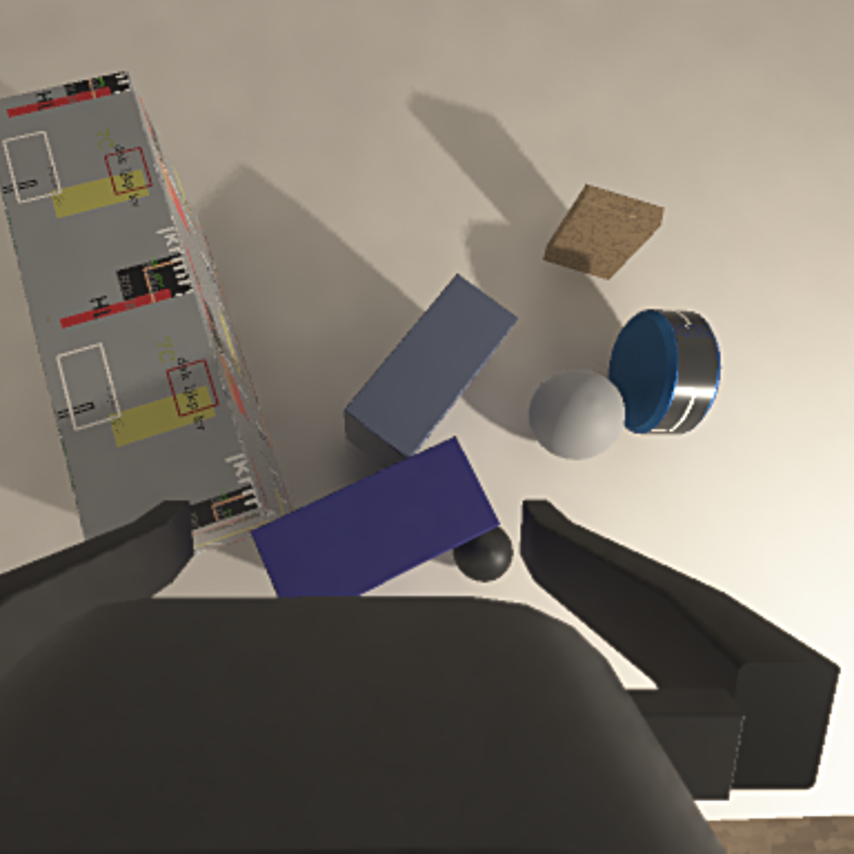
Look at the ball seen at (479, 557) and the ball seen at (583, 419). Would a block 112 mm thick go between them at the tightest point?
no

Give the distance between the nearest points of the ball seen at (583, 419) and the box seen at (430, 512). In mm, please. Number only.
88

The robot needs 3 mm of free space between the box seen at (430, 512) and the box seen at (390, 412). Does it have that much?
yes

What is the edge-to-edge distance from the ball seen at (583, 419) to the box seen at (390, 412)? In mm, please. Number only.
39

